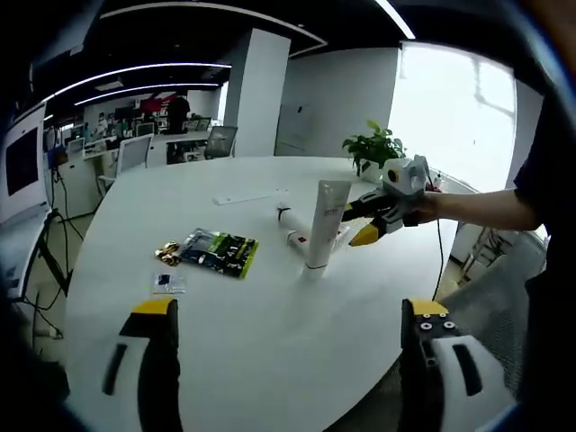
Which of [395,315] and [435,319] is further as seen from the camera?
[395,315]

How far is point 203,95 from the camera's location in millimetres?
4646

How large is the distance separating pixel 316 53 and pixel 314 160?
3175mm

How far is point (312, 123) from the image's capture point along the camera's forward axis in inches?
126.06

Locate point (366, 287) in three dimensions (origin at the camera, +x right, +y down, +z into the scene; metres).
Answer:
(0.145, 0.138, 0.329)

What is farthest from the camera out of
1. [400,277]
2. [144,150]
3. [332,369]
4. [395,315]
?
[144,150]

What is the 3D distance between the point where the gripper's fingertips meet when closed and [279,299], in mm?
185

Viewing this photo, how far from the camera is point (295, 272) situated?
0.35 metres

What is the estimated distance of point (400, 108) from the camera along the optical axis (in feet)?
6.47

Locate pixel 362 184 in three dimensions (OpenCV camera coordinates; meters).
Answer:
(0.379, -0.172, 0.965)

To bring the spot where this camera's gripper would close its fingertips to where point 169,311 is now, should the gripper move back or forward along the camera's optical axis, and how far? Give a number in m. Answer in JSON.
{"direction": "back", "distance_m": 0.046}

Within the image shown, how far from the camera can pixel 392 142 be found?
93.2 cm

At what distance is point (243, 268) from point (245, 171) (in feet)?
2.08

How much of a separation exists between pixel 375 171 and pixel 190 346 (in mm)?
1091

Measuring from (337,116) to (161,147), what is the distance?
263.2 centimetres

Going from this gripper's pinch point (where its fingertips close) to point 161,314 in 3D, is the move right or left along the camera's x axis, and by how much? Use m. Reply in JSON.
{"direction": "left", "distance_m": 0.066}

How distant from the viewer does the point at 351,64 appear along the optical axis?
226.7 centimetres

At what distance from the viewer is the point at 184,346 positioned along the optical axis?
17.9 centimetres

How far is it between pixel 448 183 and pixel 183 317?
2581 mm

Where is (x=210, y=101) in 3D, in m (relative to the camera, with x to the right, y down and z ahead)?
(-2.583, -3.629, 4.806)

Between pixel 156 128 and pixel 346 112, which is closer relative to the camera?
pixel 346 112

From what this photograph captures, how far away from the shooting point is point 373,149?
3.096ft

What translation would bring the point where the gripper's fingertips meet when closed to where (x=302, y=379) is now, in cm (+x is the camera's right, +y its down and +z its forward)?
(1.6, 15.3, 4.7)

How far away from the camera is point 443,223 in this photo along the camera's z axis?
68.4 centimetres

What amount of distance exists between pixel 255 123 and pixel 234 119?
1.118 ft

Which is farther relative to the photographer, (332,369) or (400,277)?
(400,277)

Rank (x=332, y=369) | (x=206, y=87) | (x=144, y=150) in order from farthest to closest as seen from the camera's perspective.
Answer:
(x=206, y=87) → (x=144, y=150) → (x=332, y=369)
